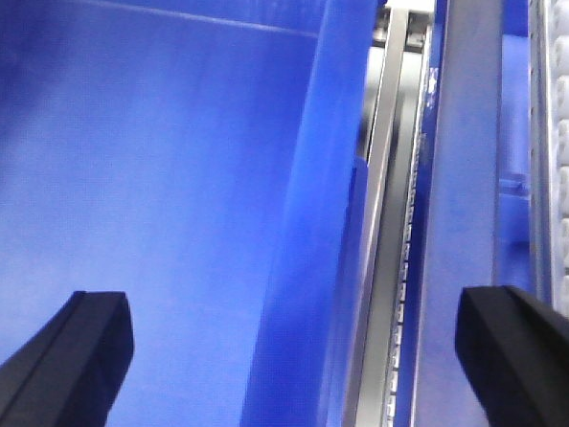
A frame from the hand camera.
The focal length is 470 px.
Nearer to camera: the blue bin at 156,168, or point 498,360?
point 498,360
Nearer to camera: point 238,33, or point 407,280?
point 407,280
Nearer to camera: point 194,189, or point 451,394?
point 451,394
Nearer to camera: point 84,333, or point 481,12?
point 84,333
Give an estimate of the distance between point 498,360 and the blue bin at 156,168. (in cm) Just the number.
24.2
